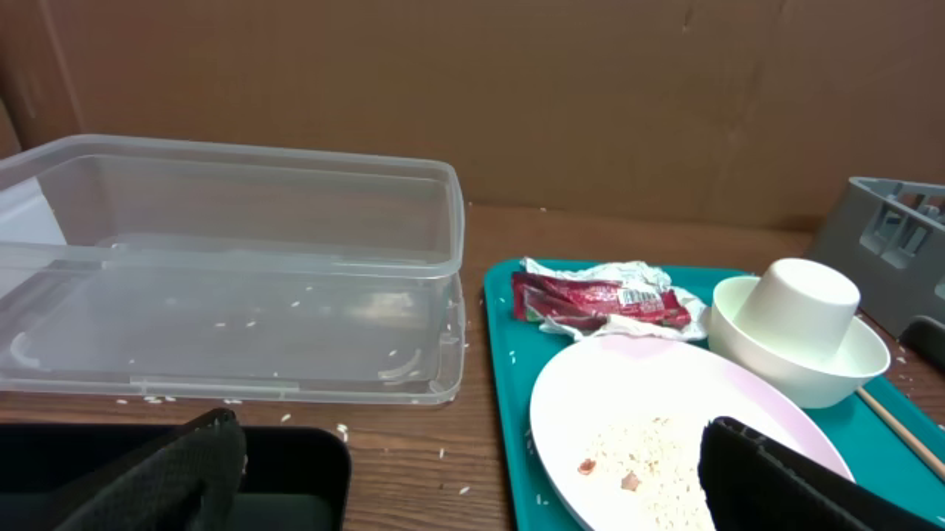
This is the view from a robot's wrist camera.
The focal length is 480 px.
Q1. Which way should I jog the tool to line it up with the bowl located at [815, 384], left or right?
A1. right

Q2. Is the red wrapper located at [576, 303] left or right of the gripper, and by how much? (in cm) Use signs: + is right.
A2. 8.1

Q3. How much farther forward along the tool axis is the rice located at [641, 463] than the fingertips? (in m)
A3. 0.131

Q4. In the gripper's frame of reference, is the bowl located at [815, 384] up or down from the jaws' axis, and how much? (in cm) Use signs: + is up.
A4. -13.9

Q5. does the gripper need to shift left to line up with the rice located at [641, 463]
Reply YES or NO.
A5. NO.

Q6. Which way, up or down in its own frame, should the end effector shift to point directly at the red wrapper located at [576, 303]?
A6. down

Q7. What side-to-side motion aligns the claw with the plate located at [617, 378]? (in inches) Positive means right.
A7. 4.0

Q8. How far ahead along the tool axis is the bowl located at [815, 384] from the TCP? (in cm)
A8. 18.1

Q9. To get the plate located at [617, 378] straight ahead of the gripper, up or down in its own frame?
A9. down

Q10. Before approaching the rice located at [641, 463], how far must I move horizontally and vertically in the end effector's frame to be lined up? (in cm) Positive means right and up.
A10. (9.9, -15.7)

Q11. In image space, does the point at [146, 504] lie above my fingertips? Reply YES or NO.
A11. NO.

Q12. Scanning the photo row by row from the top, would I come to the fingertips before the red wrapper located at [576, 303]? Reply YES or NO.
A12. NO.

